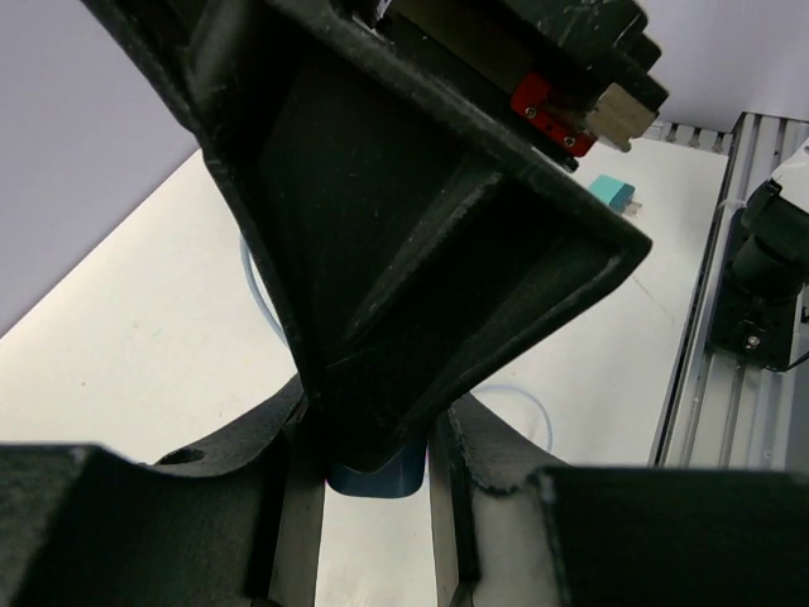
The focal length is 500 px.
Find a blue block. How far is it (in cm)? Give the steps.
Location: (613, 192)
Opposite edges: (593, 183), (629, 201)
Size in pixels = √((629 − 593)² + (201 − 183)²) = 40 px
Actual size ≈ 4.7 cm
Distance from the camera = focal length × actual size ÷ size in pixels = 500 × 4.7 ÷ 40 = 58.8 cm
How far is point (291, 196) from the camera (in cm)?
8.0
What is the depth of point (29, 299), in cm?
60.0
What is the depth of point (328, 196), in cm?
8.0
